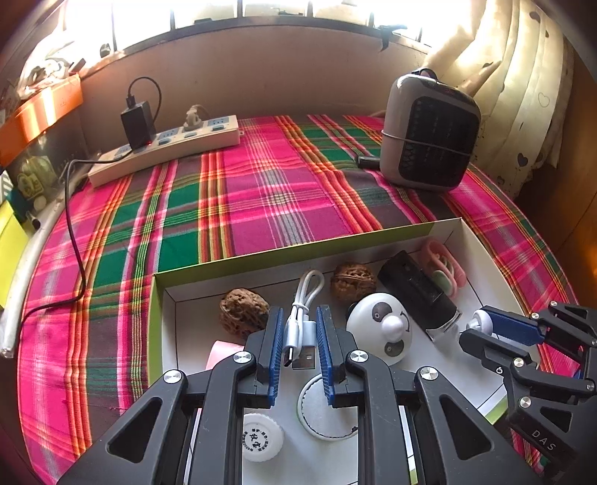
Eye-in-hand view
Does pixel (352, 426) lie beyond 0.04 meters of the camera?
yes

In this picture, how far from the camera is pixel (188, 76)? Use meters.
About 0.318 meters.

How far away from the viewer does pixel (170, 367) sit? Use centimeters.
10.7 centimeters.

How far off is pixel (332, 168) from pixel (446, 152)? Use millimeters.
I get 137 millimeters.

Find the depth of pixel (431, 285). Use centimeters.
That's 13.5 centimeters.

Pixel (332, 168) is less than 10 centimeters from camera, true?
no

